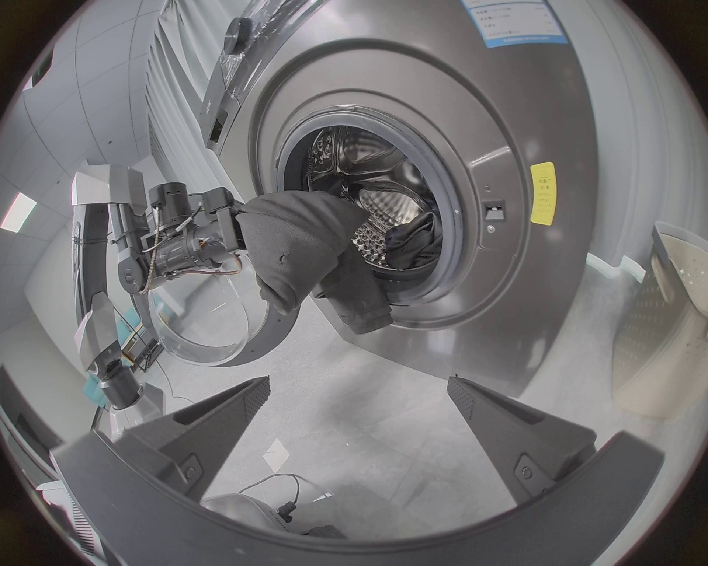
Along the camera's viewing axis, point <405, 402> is 0.47 meters out.
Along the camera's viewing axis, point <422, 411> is 0.43 meters out.
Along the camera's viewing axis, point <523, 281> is 0.17 meters out.
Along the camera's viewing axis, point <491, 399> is 0.06 meters out.
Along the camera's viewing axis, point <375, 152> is 0.45 meters out.
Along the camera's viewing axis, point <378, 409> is 0.48 meters out.
